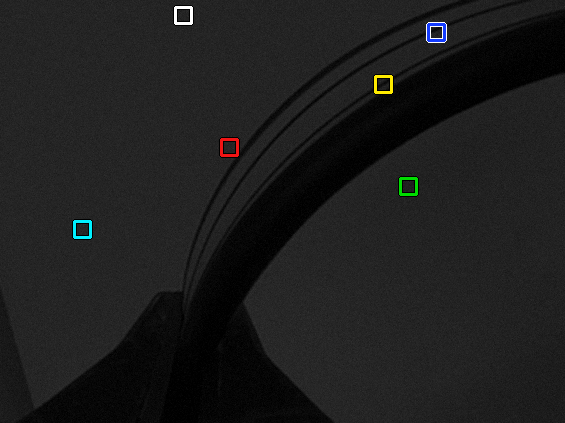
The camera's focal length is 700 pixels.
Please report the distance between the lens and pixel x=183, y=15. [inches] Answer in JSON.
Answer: {"answer_in": 20.5}
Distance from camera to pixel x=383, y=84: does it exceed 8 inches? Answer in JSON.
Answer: {"answer": false}
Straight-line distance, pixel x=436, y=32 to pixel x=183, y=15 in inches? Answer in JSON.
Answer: {"answer_in": 17.3}
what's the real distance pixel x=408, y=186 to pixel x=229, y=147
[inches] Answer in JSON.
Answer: {"answer_in": 5.5}
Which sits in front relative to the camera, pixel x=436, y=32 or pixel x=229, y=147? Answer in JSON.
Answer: {"answer": "pixel x=436, y=32"}
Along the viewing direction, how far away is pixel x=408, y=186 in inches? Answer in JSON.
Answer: {"answer_in": 15.8}
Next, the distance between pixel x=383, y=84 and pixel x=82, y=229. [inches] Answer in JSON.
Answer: {"answer_in": 20.3}
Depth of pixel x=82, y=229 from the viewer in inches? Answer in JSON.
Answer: {"answer_in": 22.9}
